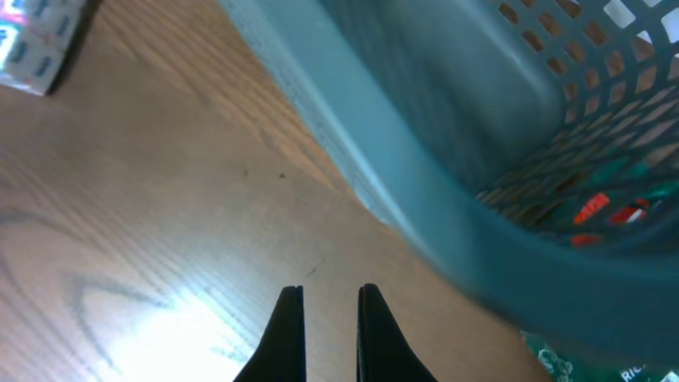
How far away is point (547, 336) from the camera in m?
0.067

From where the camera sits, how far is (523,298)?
67 mm

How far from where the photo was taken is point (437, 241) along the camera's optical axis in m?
0.070

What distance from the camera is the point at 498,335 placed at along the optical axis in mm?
329

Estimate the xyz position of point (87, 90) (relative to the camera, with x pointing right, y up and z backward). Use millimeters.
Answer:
(-274, 108, -375)

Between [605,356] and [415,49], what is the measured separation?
1.125ft

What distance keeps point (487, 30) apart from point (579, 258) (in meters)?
0.357

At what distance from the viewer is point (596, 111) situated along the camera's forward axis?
309 millimetres

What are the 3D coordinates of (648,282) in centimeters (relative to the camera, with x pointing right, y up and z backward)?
(6.2, -1.8, -6.7)

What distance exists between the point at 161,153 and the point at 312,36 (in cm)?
33.4

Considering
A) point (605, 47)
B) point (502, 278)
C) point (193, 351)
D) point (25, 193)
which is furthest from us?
point (25, 193)

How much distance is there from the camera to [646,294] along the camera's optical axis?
0.220ft

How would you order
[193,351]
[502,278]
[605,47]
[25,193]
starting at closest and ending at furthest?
1. [502,278]
2. [605,47]
3. [193,351]
4. [25,193]

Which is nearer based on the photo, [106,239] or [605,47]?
[605,47]

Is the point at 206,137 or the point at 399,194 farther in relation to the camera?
the point at 206,137

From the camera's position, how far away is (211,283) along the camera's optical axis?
0.335 metres

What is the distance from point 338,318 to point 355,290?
31mm

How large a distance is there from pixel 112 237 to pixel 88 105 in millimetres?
149

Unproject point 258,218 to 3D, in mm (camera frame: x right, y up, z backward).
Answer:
(-79, -29, -349)

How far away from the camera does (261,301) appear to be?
332 mm

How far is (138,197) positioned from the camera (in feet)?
1.152

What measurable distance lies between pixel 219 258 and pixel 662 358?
330 mm

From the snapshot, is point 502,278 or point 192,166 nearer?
point 502,278
